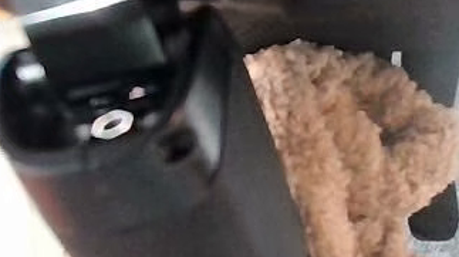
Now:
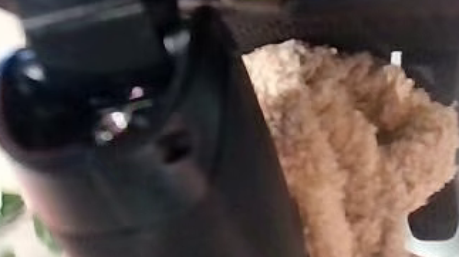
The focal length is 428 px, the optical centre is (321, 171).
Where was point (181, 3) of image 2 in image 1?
on the gripper
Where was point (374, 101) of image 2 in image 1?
moved
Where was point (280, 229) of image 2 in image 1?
on the gripper
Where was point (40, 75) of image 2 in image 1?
on the gripper
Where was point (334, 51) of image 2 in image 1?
moved
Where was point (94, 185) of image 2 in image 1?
on the gripper
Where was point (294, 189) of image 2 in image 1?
moved
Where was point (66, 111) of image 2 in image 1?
on the gripper
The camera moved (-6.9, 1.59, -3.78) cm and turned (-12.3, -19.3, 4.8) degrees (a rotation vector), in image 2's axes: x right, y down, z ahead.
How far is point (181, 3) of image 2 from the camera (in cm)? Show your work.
Match in image 1: it moves with the camera, so can't triangulate
Depth by eye: about 6.1 cm
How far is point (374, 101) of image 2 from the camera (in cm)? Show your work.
Match in image 1: it moved, so can't triangulate
Depth by eye: about 10.3 cm
